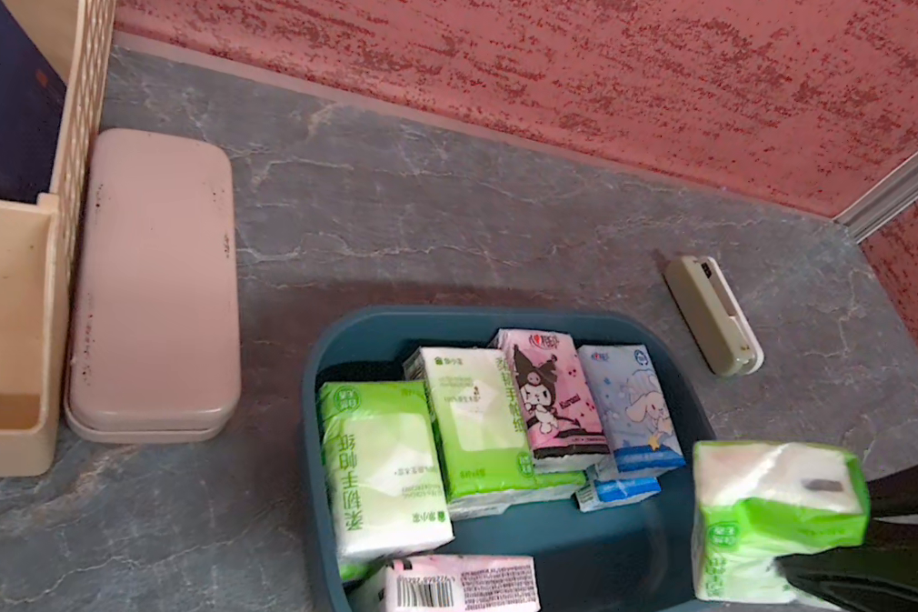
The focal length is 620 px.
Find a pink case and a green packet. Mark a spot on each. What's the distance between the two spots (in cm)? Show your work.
Pink case: pixel (155, 378), depth ≈ 27.6 cm
Green packet: pixel (780, 492), depth ≈ 19.7 cm
Difference in the image plane ≈ 24.4 cm
Depth difference = 27.6 - 19.7 = 7.9 cm
Distance = √(difference in the image plane² + depth difference²) = √(24.4² + 7.9²) = 25.6 cm
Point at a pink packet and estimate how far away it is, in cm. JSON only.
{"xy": [568, 443], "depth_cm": 32.7}
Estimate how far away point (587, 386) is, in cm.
36.3
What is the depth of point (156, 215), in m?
0.32
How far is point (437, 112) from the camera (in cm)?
55.2
